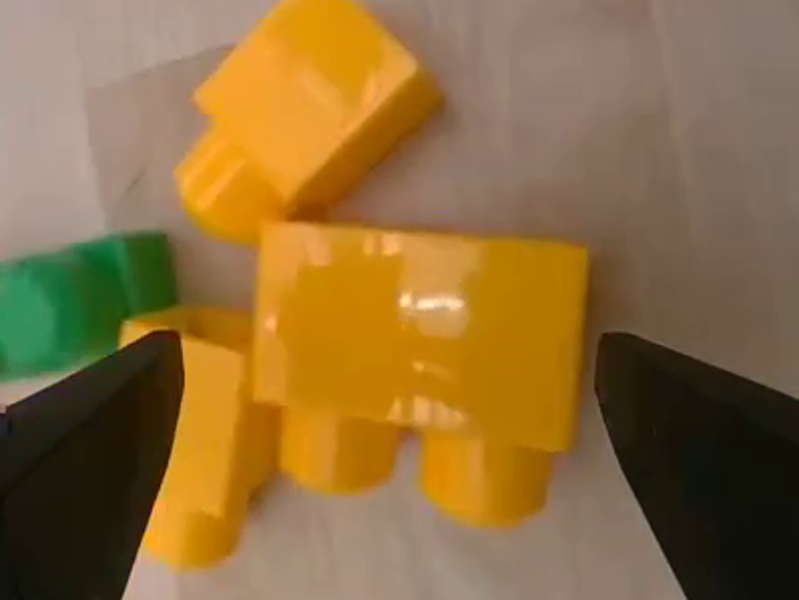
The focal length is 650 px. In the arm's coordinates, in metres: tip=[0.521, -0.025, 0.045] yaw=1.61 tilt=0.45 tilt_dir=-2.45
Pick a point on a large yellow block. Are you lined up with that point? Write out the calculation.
Large yellow block: at (420, 336)
Spot straight below the gripper: (408, 358)
Error right in the image ≈ 0.002 m
Error up in the image ≈ 0.005 m
Image right, in the arm's axes = (cos(yaw), sin(yaw)) = (cos(1.61), sin(1.61)) = (-0.039, 0.999)
Image up, in the arm's axes = (-sin(yaw), cos(yaw)) = (-0.999, -0.039)
Move = error right * image right + error up * image up = 0.002 * (-0.039, 0.999) + 0.005 * (-0.999, -0.039) = (-0.005, 0.002) m
Target = tip + move = (0.521, -0.025) + (-0.005, 0.002) = (0.516, -0.023) m
Length of the move = sqrt((-0.005)^2 + 0.002^2) = 0.005 m
Lined up (within 0.02 m)? 0.005 < 0.02, so yes
